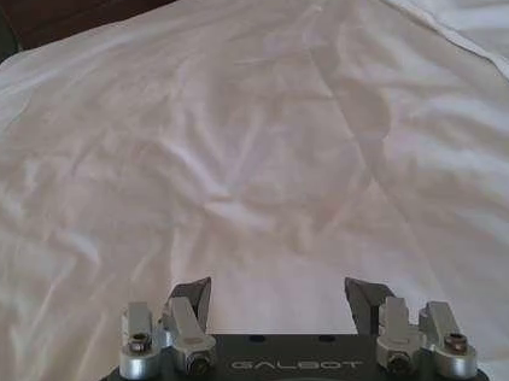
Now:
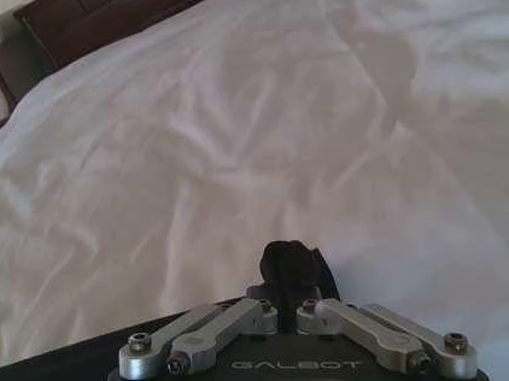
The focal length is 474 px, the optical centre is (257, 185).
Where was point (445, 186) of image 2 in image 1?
[411, 250]
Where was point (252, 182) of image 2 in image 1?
[246, 217]
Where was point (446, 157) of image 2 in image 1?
[413, 223]
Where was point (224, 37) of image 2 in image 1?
[212, 56]
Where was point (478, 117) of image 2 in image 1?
[439, 190]
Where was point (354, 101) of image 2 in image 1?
[336, 151]
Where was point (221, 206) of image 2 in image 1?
[218, 237]
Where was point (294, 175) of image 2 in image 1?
[284, 217]
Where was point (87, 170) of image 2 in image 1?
[79, 177]
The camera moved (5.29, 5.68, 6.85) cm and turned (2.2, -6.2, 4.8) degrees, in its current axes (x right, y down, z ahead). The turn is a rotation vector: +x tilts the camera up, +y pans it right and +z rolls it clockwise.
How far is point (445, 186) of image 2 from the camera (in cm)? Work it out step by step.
Match in image 1: (411, 250)
Lens distortion: small
With the camera's turn undone = (411, 250) rotated by (-2.2, 6.2, -4.8) degrees = (477, 256)
Parallax in y = 256 − 186 = 70 px
Pixels from centre = 256 − 185 = 71 px
Depth = (focal length × move down − pixels from centre × move ahead) ÷ parallax = (474 × 5.68 − 71 × 6.85) ÷ 70 = (2692.32 − 486.35) ÷ 70 = 2205.97 ÷ 70 = 31.5 cm
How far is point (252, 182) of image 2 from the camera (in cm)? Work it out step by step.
Match in image 1: (246, 217)
Lens distortion: small
With the camera's turn undone = (246, 217) rotated by (-2.2, 6.2, -4.8) degrees = (301, 234)
Parallax in y = 234 − 182 = 52 px
Pixels from centre = 234 − 185 = 49 px
Depth = (focal length × move down − pixels from centre × move ahead) ÷ parallax = (474 × 5.68 − 49 × 6.85) ÷ 52 = (2692.32 − 335.65) ÷ 52 = 2356.67 ÷ 52 = 45.3 cm
